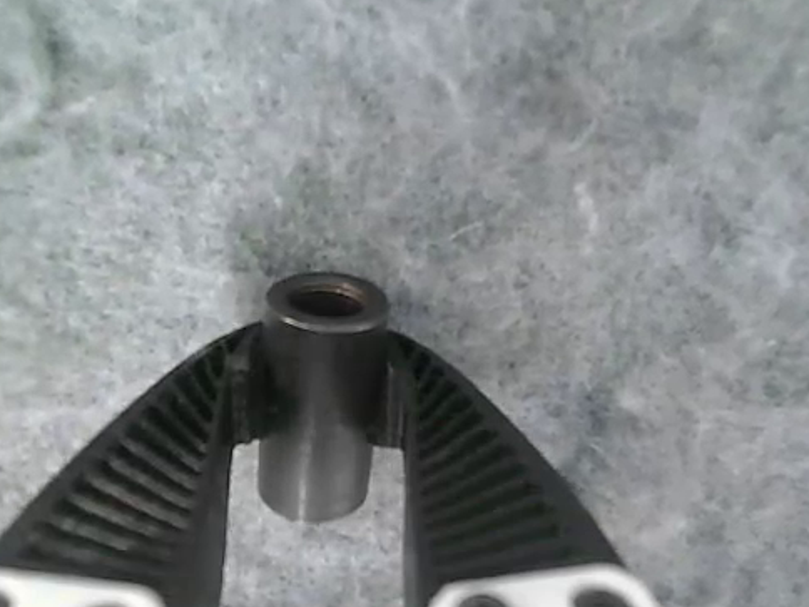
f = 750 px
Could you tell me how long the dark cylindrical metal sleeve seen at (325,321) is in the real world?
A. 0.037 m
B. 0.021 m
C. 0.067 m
A.
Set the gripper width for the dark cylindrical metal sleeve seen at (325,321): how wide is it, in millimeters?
16 mm.
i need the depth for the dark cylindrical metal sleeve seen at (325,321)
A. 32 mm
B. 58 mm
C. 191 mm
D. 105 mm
D.
